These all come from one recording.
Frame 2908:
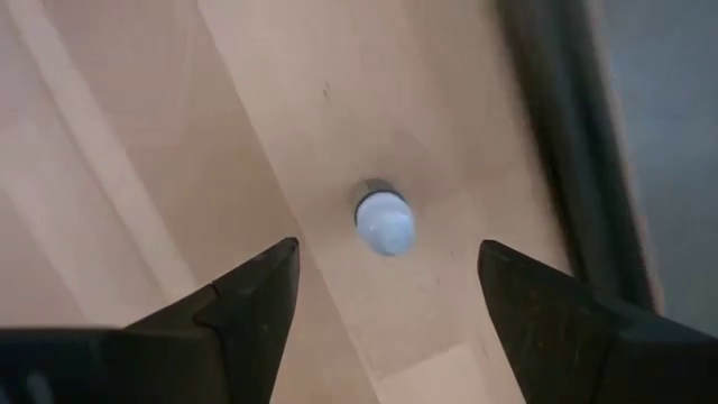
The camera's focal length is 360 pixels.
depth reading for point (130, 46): 12 cm.
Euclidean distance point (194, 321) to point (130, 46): 11 cm.
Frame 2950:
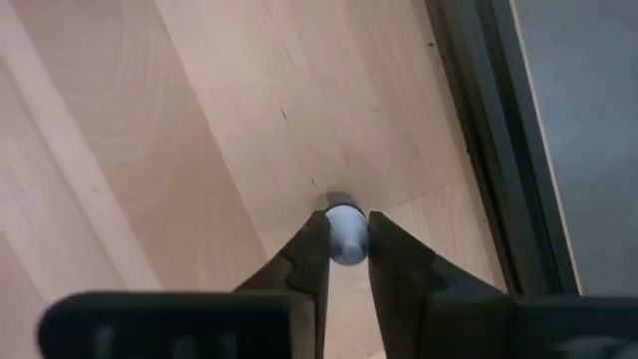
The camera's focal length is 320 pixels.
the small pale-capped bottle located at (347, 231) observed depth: 10 cm.
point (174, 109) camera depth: 12 cm.
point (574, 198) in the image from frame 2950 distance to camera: 13 cm.
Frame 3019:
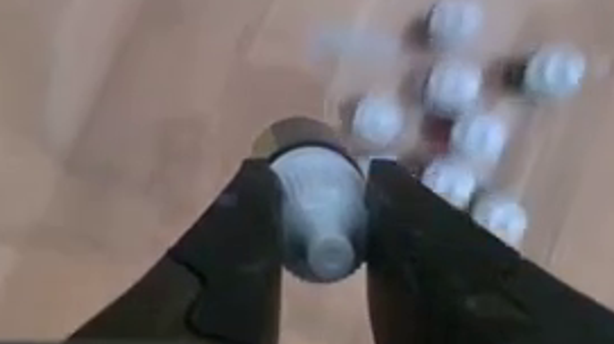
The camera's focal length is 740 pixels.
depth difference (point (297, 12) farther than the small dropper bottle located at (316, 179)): 19 cm.
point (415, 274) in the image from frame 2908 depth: 15 cm.
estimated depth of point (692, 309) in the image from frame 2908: 15 cm.
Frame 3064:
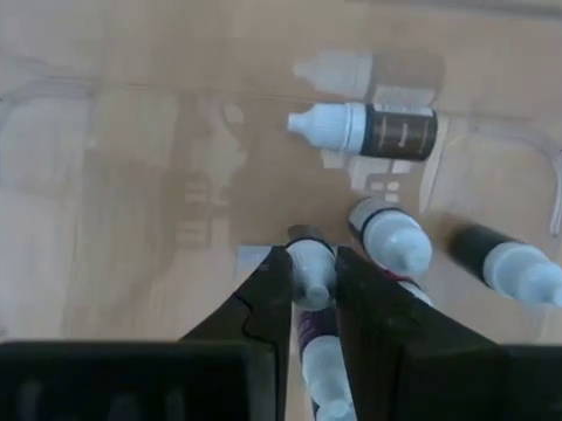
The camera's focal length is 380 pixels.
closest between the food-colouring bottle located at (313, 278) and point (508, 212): The food-colouring bottle located at (313, 278).
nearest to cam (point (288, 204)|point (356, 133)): Point (356, 133).
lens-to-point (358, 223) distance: 13 cm.
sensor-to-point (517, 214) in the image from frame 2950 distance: 13 cm.
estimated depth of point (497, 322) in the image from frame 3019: 7 cm.
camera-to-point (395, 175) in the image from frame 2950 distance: 13 cm.
